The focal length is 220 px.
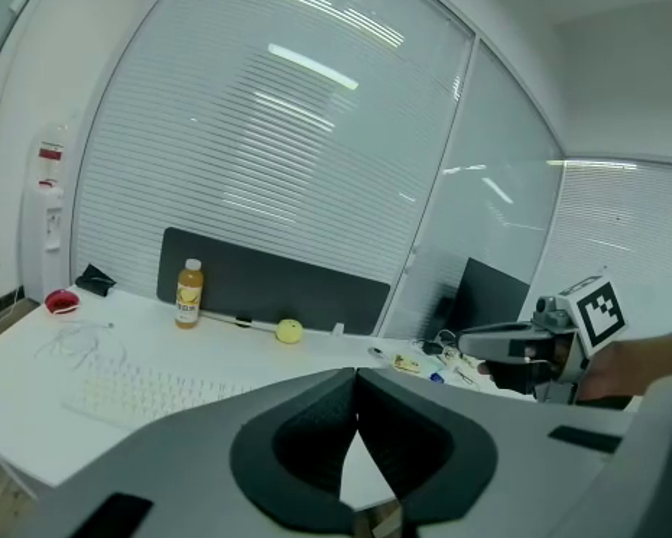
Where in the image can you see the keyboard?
(142,395)

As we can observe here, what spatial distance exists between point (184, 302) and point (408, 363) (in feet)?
2.196

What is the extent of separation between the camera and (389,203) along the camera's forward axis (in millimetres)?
704

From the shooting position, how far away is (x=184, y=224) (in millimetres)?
545

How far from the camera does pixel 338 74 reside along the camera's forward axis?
53.6cm

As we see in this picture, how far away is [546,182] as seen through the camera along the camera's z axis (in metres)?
0.960

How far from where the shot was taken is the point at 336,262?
70.6cm

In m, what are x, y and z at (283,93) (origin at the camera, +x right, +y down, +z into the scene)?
(-0.159, -0.499, 0.517)

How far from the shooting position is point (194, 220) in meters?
0.552

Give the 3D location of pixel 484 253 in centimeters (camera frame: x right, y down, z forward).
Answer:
(71.2, -7.0, 90.7)

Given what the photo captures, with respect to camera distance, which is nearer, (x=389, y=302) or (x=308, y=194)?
(x=308, y=194)

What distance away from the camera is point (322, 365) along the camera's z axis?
22.69 inches

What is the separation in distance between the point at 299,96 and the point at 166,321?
72.7 centimetres

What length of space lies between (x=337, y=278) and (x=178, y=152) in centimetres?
59.3

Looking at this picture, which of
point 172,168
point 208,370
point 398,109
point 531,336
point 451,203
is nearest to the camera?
point 531,336

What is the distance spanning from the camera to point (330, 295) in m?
0.710

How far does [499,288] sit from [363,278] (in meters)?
0.608

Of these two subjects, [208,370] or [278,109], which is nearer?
[208,370]
